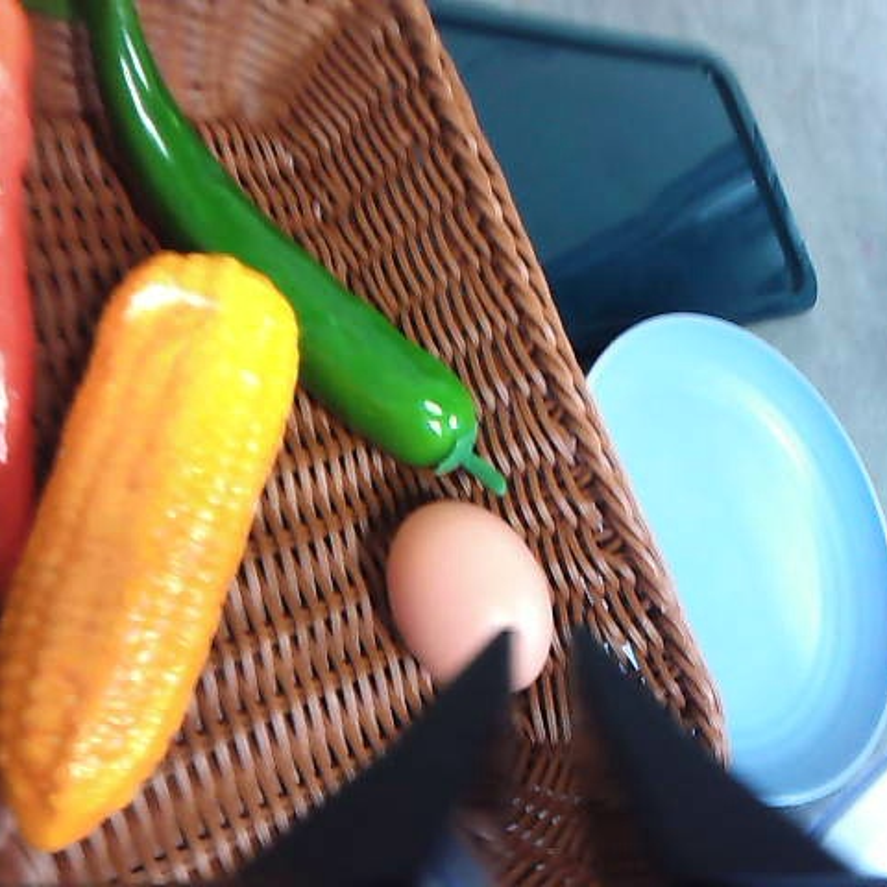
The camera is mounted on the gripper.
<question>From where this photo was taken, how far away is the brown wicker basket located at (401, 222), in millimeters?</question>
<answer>276 mm</answer>
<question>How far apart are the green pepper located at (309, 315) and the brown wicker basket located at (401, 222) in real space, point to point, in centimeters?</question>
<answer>5.5 cm</answer>
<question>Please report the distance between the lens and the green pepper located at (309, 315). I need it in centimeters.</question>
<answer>24.0 cm</answer>
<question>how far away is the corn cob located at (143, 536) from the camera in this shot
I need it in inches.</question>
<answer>7.0 in</answer>
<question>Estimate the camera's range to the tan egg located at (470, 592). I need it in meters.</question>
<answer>0.231 m</answer>
